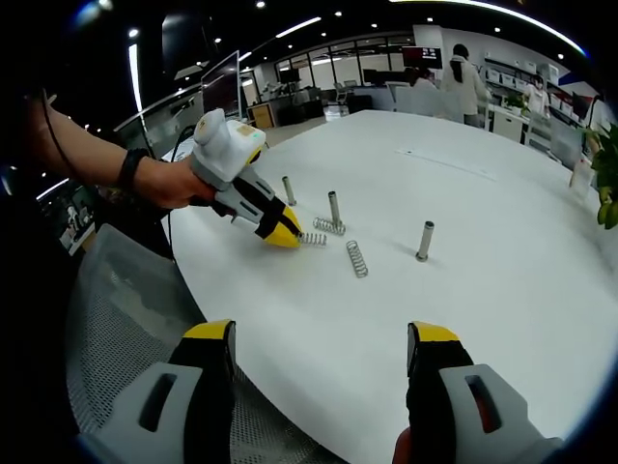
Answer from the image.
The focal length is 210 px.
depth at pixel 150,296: 23 centimeters
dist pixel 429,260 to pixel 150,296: 41 centimeters
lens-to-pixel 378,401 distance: 13 centimeters
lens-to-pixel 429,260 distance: 24 centimeters
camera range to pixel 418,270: 23 centimeters
